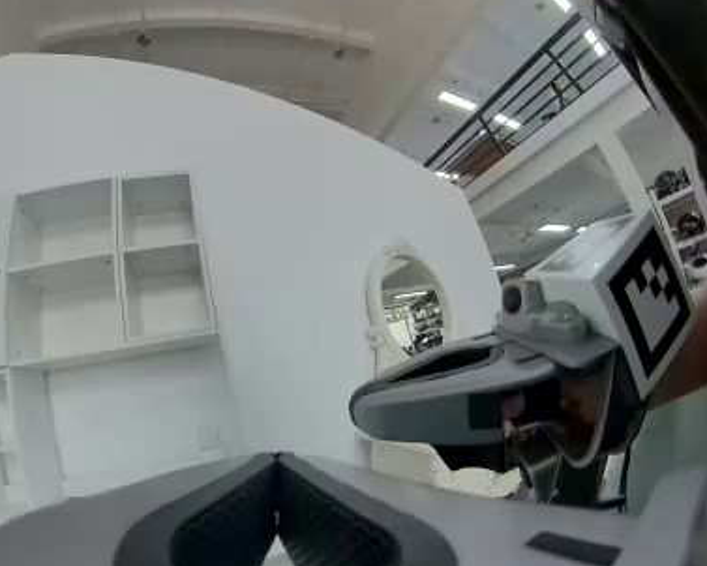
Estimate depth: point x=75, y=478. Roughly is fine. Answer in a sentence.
The depth is 21 inches.

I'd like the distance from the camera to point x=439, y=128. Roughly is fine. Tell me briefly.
Close to 227 inches.

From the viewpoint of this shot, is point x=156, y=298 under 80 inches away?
yes

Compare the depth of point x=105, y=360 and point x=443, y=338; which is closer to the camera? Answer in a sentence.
Point x=105, y=360 is closer.

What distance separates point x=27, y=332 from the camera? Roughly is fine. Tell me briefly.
21 inches from the camera.

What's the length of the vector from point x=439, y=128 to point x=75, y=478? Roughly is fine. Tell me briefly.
Best guess: 279 inches.

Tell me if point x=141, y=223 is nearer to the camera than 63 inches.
yes

